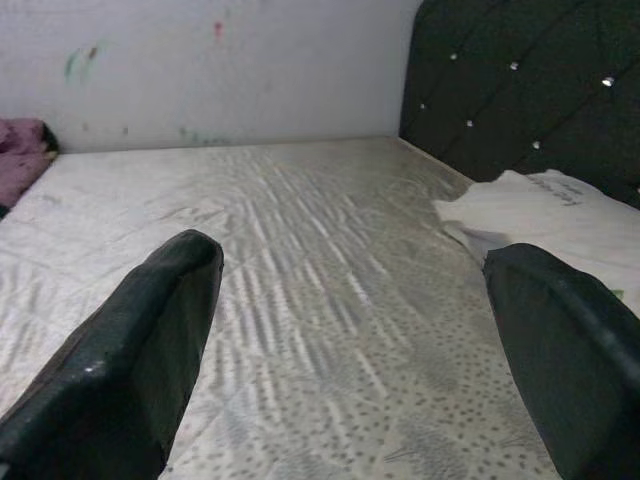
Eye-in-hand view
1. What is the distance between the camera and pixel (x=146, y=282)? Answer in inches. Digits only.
2.8
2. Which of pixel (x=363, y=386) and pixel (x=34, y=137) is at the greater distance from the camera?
pixel (x=34, y=137)
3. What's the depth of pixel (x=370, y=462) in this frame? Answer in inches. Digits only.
18.8
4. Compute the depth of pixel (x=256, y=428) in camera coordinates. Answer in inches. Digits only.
20.0
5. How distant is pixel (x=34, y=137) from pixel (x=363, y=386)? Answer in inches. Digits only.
47.6
